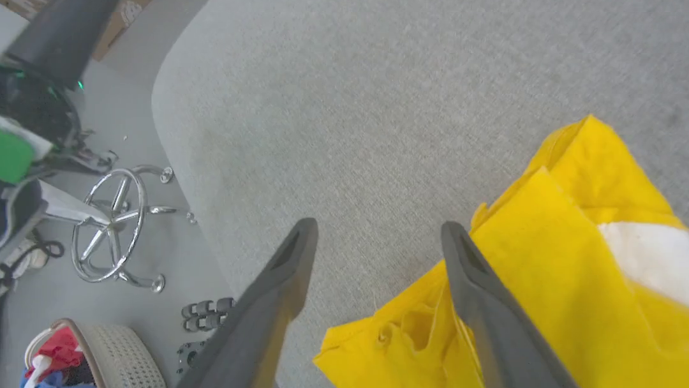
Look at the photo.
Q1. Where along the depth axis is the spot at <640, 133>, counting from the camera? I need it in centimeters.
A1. I'd say 14.0 cm.

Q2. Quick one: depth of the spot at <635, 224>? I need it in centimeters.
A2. Close to 11.6 cm.

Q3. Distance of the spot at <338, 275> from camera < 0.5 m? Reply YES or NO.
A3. YES

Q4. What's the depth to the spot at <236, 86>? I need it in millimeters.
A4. Estimated at 297 mm.

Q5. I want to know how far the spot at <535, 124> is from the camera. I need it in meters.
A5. About 0.164 m.

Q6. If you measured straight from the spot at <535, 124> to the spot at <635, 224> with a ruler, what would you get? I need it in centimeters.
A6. Around 7.1 cm.

